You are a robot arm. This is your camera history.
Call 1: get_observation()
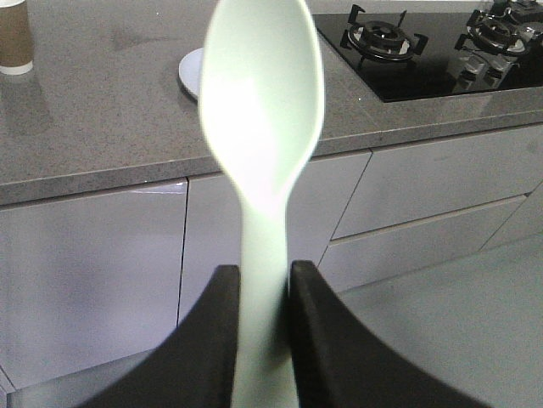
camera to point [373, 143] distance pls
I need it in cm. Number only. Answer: 83.2
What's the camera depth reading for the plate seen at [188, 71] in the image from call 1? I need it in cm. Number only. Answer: 80.5
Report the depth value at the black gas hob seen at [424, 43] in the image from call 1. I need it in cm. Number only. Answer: 103.8
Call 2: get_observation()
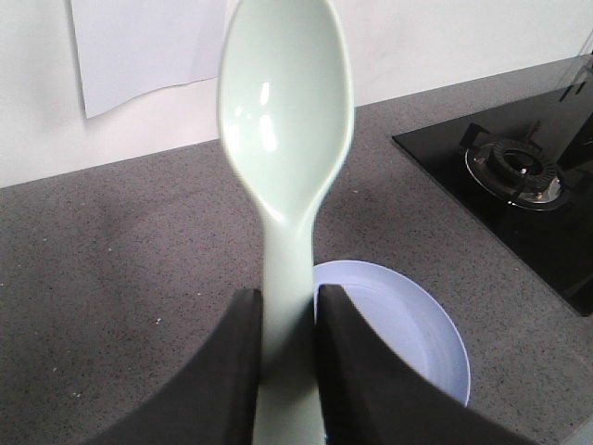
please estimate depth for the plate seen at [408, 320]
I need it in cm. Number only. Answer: 54.6
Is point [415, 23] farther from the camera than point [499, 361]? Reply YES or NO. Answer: YES
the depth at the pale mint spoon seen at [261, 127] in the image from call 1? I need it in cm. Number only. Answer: 13.8
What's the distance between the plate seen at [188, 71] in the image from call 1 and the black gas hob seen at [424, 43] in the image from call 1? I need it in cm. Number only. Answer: 60.1
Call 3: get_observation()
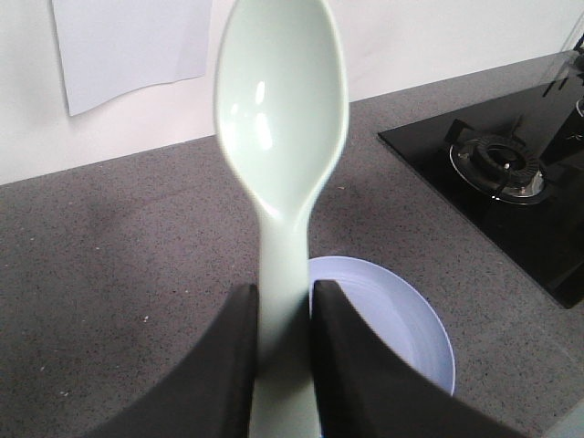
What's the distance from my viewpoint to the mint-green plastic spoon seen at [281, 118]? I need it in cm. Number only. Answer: 13.5
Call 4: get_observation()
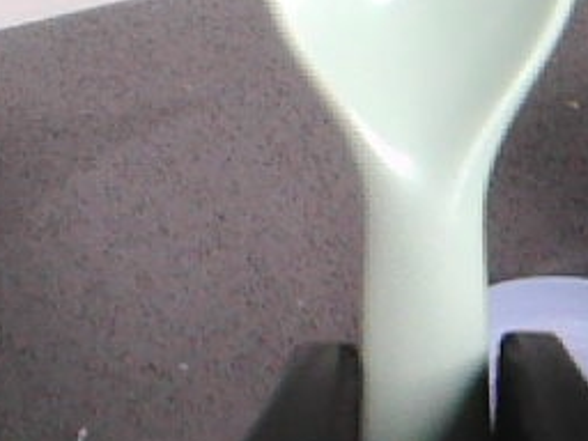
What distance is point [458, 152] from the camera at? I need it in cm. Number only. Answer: 12.4
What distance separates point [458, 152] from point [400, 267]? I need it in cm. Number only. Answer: 1.5
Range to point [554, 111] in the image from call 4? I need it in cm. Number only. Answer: 67.8
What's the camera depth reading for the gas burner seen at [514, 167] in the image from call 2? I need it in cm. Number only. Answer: 75.8
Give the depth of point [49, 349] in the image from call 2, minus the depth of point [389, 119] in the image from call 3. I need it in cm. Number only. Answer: -39.8
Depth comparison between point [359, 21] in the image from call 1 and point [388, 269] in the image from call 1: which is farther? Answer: point [388, 269] in the image from call 1
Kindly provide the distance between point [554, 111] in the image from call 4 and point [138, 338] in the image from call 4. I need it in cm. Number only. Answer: 28.8
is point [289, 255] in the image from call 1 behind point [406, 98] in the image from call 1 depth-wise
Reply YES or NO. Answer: YES
